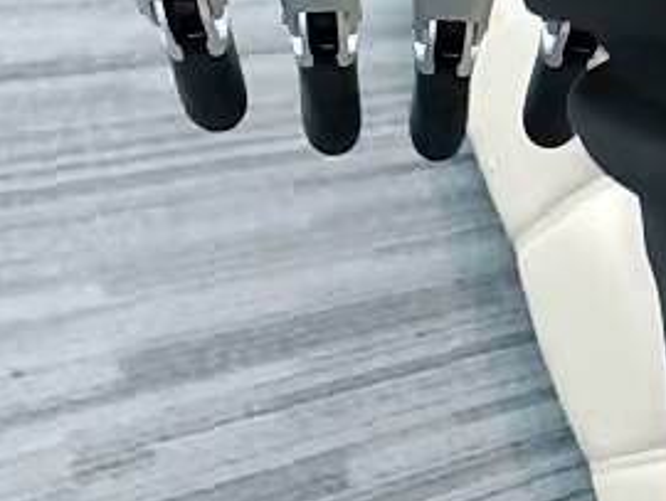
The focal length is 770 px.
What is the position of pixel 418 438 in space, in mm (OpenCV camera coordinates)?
(72, 157, 631)

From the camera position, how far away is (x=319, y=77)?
17.9 centimetres

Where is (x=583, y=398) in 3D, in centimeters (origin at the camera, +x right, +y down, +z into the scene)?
(19.1, 11.2, 56.6)

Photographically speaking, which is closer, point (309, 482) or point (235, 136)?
point (309, 482)

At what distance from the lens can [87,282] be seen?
62.7 centimetres

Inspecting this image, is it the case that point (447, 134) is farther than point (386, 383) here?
No

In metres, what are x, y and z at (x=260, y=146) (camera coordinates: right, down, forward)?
(-0.063, -0.092, 0.698)

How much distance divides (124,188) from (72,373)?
16.0 centimetres

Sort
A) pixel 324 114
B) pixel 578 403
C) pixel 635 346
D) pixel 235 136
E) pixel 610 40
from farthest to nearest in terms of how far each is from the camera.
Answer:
1. pixel 235 136
2. pixel 578 403
3. pixel 635 346
4. pixel 324 114
5. pixel 610 40

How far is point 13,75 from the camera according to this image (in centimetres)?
67.5

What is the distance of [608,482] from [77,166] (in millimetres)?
493

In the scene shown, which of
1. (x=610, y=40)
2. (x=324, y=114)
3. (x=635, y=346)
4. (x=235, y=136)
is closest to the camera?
(x=610, y=40)

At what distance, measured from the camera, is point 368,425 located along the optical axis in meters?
0.628

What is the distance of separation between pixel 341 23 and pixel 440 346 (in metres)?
0.523

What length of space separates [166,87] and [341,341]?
0.896 ft

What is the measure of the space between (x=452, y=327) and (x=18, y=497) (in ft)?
1.204

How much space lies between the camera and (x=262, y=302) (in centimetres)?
64.8

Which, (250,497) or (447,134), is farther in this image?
(250,497)

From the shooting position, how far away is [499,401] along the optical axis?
65.7 centimetres

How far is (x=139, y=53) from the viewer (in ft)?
2.315

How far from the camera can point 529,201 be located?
1.953 ft

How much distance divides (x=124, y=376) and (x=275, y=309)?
0.425 ft

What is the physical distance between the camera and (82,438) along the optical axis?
585 millimetres
